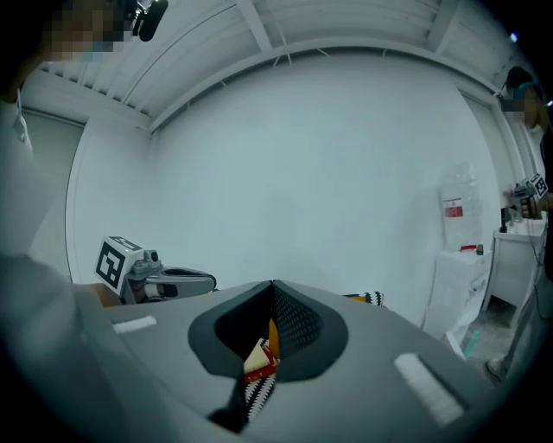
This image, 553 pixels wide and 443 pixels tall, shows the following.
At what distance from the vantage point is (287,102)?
889 millimetres

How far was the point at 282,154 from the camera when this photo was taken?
2.948ft

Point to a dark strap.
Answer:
(229, 414)

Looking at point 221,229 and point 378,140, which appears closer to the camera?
point 378,140

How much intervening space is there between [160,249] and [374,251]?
2.23 m

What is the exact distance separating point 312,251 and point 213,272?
33.98 inches

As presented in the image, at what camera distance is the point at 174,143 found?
4.409 feet

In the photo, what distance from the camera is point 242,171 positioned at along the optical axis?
0.99m

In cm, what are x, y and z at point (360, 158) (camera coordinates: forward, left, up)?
(73.0, -56.8, 40.0)

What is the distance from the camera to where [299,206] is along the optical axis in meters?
0.86

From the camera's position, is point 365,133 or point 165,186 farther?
point 165,186

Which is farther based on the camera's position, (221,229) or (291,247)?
(221,229)

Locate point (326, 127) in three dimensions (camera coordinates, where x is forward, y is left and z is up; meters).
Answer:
(0.799, -0.371, 0.663)

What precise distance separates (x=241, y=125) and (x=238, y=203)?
72.2 cm

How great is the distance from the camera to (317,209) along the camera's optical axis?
82.1cm

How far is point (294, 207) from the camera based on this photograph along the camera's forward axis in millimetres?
869

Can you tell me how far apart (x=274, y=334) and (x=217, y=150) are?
59.26 inches

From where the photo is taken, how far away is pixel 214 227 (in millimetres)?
1061
